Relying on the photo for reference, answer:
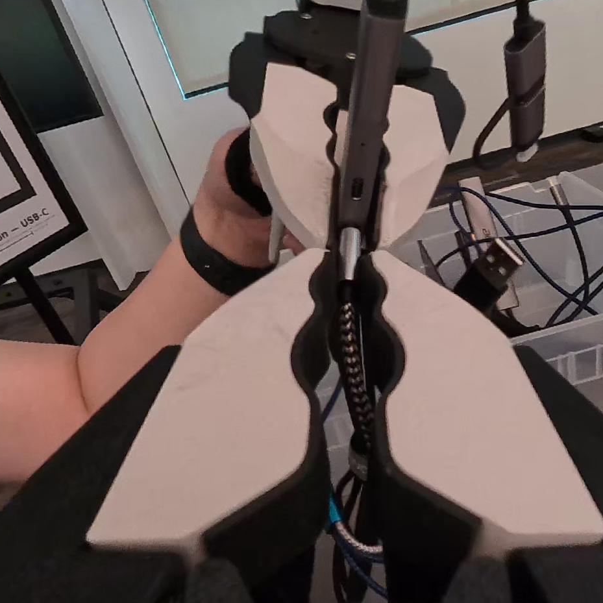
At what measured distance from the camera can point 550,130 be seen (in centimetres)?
275.4

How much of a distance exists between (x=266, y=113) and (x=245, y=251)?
5.73 inches

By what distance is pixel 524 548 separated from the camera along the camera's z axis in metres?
0.061

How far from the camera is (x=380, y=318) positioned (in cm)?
10.1

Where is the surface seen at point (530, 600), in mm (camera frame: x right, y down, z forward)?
(27, 34, 58)

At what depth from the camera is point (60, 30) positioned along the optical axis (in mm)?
1261

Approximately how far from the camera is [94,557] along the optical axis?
6.6cm

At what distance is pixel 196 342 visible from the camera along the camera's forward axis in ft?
0.324

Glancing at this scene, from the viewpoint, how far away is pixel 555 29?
2.531m

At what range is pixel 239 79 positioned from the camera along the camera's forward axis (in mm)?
185

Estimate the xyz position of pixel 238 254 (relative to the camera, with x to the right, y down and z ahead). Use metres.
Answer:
(-0.034, -0.029, 0.313)
